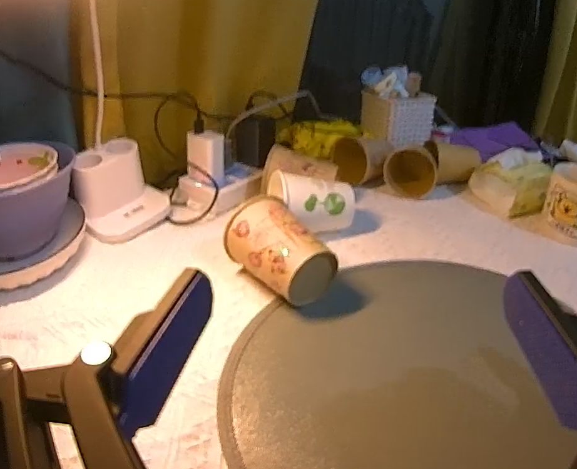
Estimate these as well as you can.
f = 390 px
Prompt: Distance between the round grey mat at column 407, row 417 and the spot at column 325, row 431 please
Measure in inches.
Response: 2.1 inches

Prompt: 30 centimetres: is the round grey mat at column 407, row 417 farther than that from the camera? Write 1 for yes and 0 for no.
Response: 0

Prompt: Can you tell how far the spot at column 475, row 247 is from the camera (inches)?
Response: 15.8 inches

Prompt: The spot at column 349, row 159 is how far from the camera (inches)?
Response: 21.3 inches

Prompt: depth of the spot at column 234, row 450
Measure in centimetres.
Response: 20.1 centimetres

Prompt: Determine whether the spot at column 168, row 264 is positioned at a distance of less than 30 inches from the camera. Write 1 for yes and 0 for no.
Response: 1

